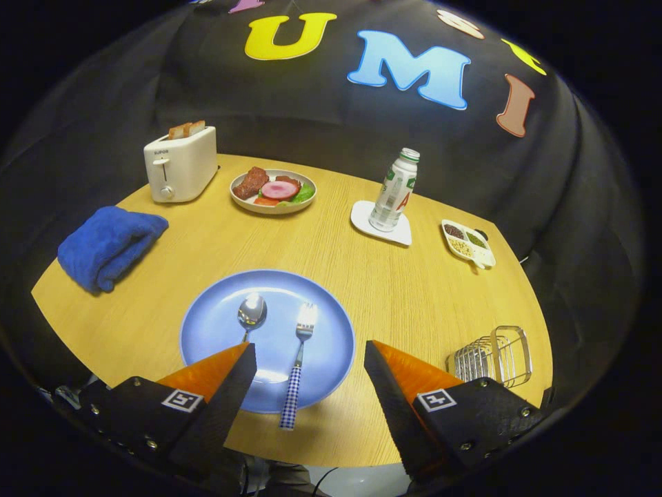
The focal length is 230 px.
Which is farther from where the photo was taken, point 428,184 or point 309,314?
point 428,184

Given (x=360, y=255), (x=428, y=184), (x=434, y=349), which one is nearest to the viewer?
(x=434, y=349)

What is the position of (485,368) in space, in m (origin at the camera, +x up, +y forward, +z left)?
(-0.204, 0.237, -0.243)

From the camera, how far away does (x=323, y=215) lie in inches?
19.59

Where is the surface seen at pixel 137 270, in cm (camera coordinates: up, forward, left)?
(-3.9, 27.4, 32.2)

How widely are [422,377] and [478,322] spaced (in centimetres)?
33.7

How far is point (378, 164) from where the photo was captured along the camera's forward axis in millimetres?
656

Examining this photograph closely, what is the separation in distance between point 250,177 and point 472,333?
62.7 cm

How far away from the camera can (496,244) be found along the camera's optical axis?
1.908 feet

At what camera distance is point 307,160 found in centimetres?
69.5

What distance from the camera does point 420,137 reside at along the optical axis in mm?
558

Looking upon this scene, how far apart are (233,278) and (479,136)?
0.763 meters

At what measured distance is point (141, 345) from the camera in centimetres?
18.7

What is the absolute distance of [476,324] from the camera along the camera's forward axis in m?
0.324

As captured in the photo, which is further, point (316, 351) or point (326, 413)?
point (316, 351)

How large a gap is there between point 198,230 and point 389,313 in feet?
1.262

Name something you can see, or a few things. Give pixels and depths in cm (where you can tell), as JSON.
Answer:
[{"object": "blue plate", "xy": [216, 331], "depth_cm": 23.1}, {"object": "bottle", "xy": [394, 190], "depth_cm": 41.1}, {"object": "wire cutlery holder", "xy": [492, 356]}, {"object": "white toaster", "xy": [179, 164], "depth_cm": 37.0}, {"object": "spoon", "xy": [250, 310], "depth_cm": 26.0}, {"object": "fork", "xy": [299, 352], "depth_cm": 23.8}]

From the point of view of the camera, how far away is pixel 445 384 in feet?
0.252
